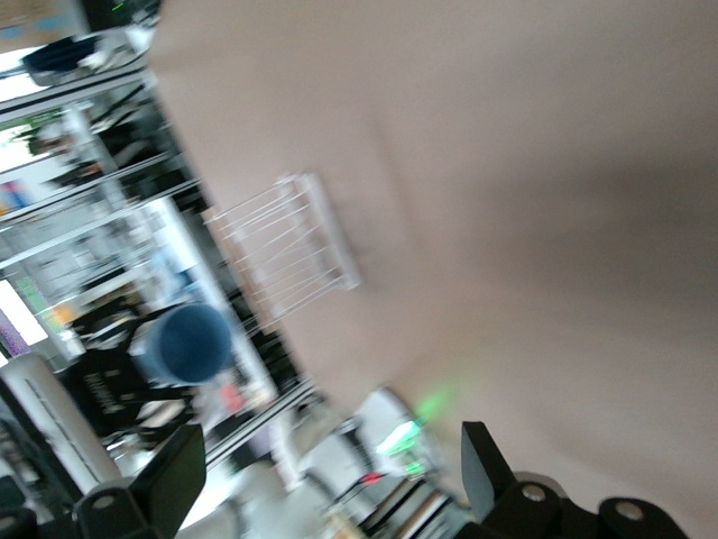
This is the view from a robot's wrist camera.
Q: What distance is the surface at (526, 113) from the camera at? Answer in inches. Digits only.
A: 15.1
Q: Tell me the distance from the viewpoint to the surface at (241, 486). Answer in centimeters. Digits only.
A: 88.5
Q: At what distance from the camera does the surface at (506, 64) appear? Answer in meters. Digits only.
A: 0.375
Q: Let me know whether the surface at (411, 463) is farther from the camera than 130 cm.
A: no
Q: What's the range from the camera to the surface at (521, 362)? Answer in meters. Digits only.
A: 0.570
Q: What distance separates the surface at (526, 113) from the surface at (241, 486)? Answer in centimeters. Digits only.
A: 86.3
